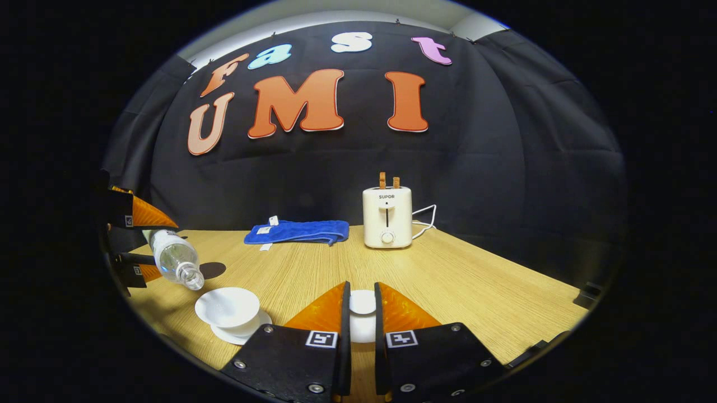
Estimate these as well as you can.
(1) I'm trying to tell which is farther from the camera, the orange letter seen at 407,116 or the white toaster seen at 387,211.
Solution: orange letter
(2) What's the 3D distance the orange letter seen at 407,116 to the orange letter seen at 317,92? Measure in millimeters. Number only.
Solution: 363
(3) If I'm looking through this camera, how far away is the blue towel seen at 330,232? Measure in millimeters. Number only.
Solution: 550
